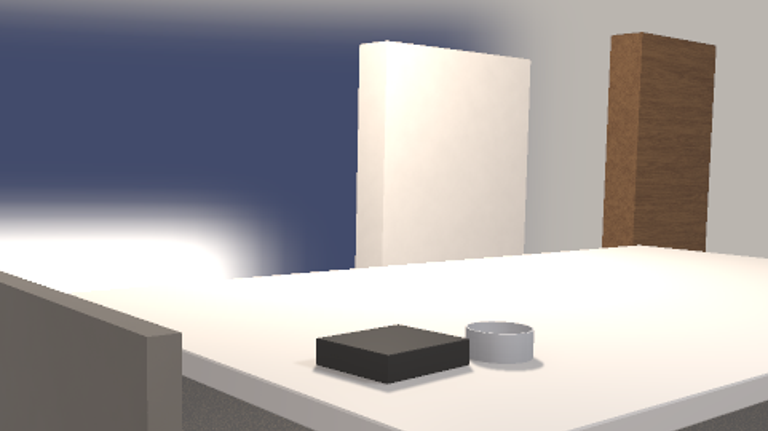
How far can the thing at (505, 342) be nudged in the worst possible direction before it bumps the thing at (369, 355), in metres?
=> 0.023 meters
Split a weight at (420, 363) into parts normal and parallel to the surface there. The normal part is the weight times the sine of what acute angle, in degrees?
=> 0 deg
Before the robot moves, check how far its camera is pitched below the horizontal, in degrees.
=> 4 deg
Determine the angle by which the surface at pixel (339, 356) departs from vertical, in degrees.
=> 0 deg
